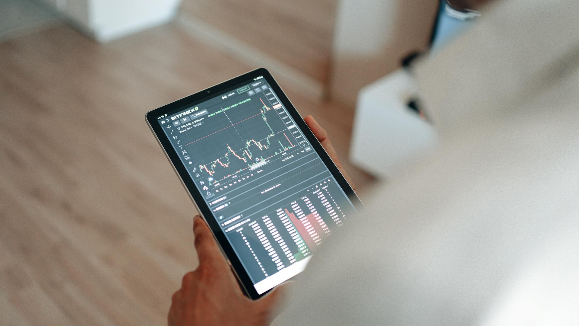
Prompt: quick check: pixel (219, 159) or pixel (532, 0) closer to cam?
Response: Pixel (532, 0).

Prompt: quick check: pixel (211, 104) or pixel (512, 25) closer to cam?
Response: Pixel (512, 25).

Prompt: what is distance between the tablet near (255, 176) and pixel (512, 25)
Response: Around 45.2 cm.

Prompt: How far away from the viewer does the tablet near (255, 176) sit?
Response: Around 83.6 cm.

